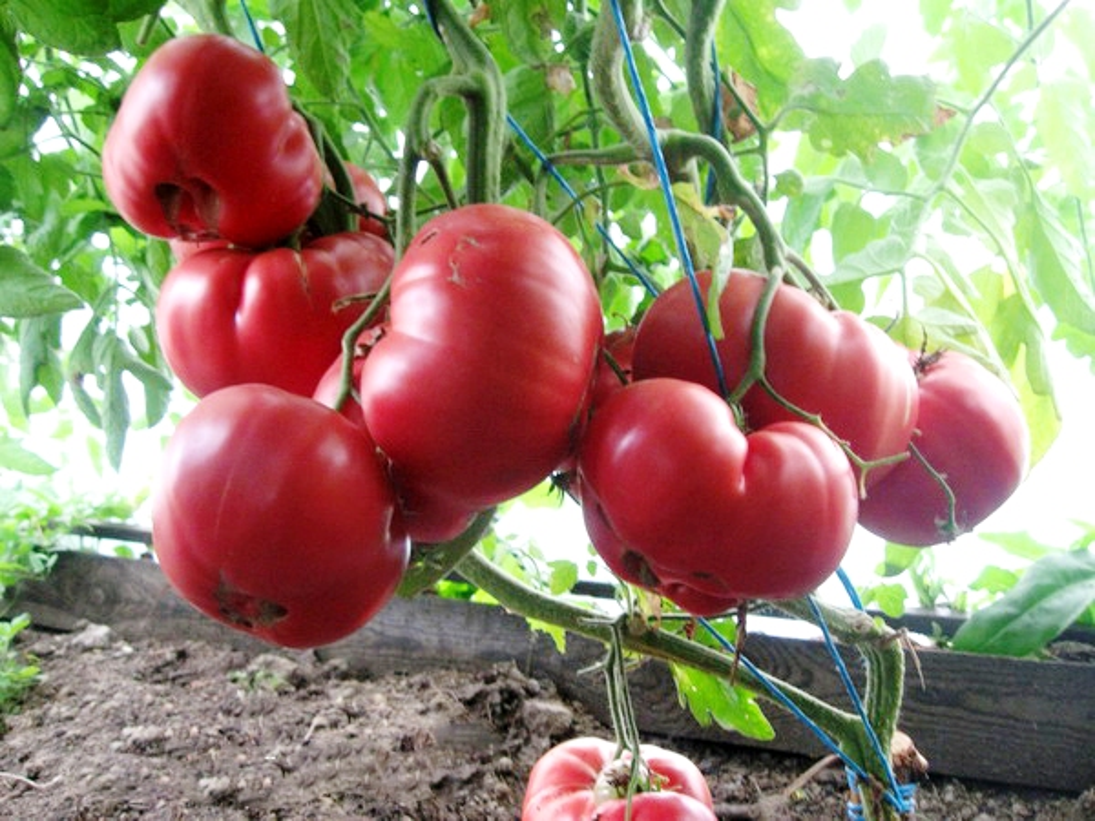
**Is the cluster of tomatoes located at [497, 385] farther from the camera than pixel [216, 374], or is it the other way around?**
Pixel [216, 374]

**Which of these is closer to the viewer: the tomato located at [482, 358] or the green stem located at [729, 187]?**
The tomato

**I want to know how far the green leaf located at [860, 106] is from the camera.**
28.6 inches

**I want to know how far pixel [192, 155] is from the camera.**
24.4 inches

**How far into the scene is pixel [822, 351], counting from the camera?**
23.0 inches

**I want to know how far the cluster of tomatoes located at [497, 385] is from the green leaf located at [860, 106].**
11.6 inches

